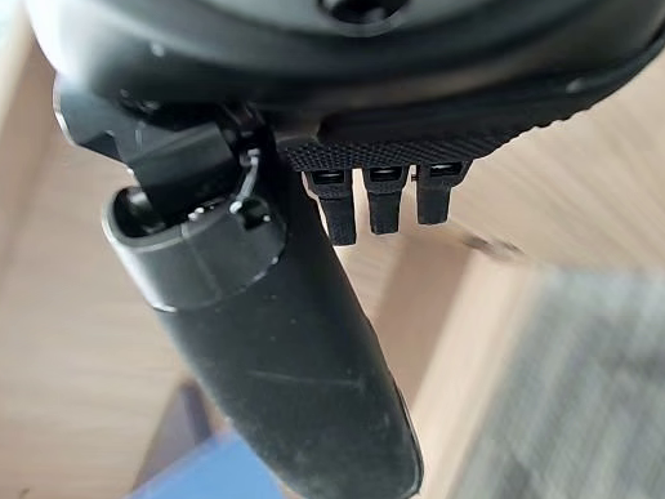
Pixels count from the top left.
Operator: Estimate the camera's range to the spot at pixel (164, 185). Tell me briefly.
Robot: Close to 6.1 centimetres.
Operator: The spot at pixel (337, 310) — depth? Tell me briefly.
Robot: Maybe 7.4 centimetres.
Operator: When you look at this picture and think about how far things are from the camera, which would you say is nearer, the spot at pixel (326, 123) or the spot at pixel (452, 328)? Tell me briefly.
Robot: It's the spot at pixel (326, 123).
Operator: Give the depth of the spot at pixel (294, 142) relative to the camera. Tell me briefly.
Robot: Roughly 6.8 centimetres.
Operator: Find the depth of the spot at pixel (367, 19). Tell me briefly.
Robot: 4.6 centimetres, roughly.
